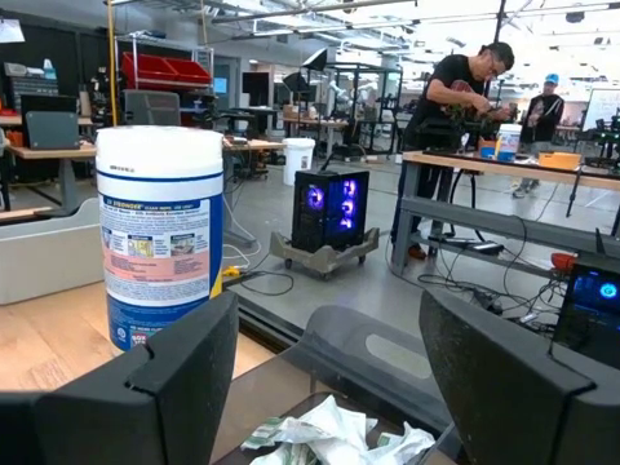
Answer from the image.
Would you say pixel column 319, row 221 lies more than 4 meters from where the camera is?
no
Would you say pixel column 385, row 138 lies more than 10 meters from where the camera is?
no
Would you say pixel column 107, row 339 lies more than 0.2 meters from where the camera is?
yes
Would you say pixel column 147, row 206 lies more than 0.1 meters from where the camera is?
yes
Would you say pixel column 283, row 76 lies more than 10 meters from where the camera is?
no
